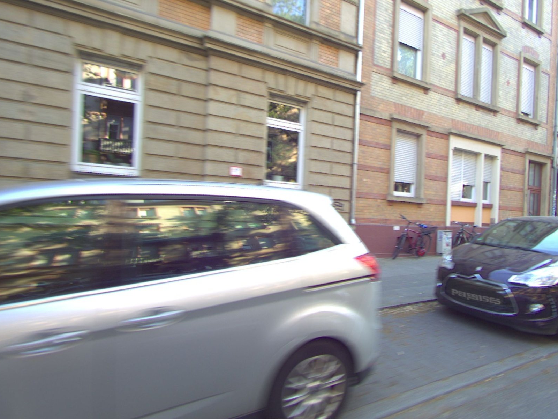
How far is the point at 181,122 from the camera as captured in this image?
709 centimetres

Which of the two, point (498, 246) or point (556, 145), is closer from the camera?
point (498, 246)

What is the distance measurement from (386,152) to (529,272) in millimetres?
6146

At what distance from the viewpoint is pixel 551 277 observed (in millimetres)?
4040

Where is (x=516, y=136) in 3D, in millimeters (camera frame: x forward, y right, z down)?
(13104, 9330, -2770)

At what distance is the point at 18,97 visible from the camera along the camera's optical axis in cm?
586

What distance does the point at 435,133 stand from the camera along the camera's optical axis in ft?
35.6

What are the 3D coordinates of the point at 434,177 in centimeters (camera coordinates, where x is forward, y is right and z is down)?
(1082, 499, -99)

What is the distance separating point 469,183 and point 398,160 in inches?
149

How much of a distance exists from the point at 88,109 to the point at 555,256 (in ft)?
26.7

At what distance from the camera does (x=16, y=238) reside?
162 cm

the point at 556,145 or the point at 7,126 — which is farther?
the point at 556,145

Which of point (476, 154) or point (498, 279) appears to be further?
point (476, 154)

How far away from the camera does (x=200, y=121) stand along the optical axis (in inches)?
287

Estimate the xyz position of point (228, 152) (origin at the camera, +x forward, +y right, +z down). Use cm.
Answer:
(743, -108, -117)

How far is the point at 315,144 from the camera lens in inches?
335

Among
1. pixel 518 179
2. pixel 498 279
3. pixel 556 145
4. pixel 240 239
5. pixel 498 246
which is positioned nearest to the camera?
pixel 240 239

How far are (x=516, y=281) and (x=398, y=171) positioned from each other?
258 inches

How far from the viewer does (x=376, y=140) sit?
378 inches

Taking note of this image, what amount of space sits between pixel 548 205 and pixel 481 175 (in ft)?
15.4

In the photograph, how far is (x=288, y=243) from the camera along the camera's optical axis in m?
2.37

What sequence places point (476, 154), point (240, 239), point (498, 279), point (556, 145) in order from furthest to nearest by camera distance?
point (556, 145)
point (476, 154)
point (498, 279)
point (240, 239)

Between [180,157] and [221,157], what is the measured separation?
818 millimetres
